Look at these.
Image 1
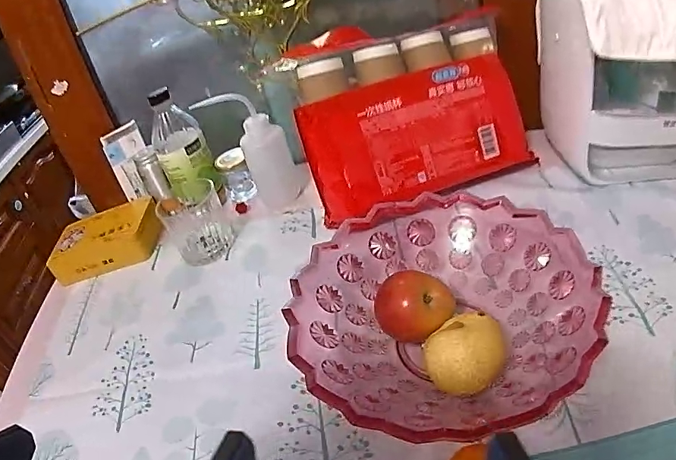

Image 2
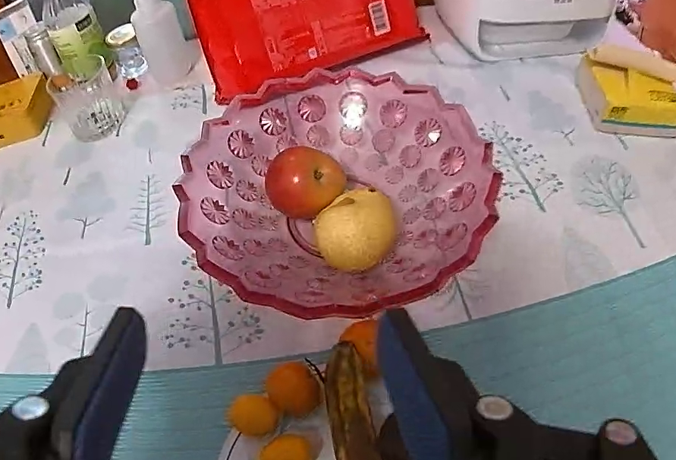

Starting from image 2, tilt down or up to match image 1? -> up
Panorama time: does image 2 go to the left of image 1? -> no
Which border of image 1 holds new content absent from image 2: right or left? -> left
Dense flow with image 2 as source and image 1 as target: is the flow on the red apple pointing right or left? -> right
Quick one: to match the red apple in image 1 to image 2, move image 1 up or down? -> up
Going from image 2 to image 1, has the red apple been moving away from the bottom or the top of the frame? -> the top
